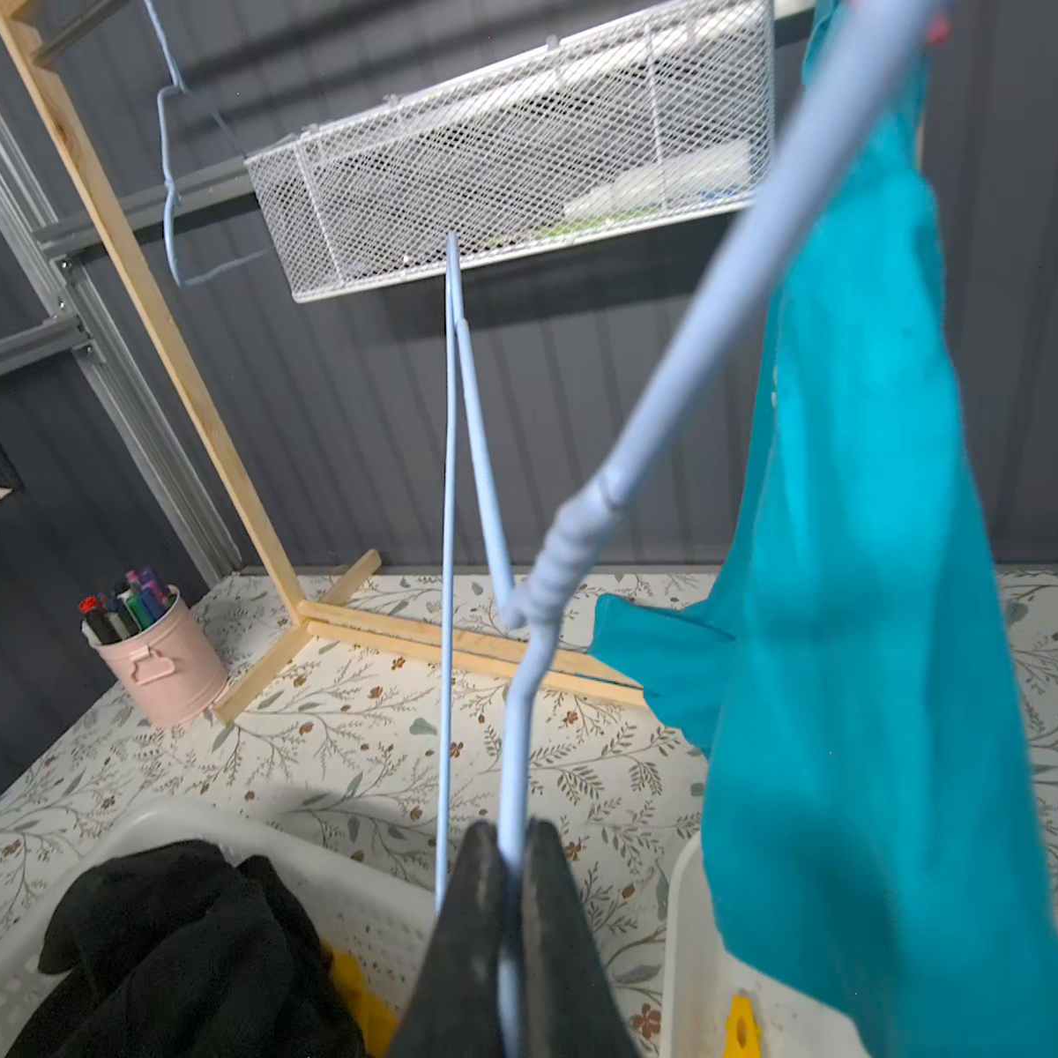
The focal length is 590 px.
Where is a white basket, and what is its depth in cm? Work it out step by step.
Position in the image: (612, 134)
Edge pixels: (259, 203), (772, 90)
Size in the image = √((772 - 259)² + (203 - 90)²) = 525 px
Real size ≈ 38.1 cm
Distance = focal length · real size / size in the image = 590 · 38.1 / 525 = 42.8 cm
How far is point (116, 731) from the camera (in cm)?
66.8
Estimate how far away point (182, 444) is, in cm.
84.7
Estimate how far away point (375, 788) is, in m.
0.52
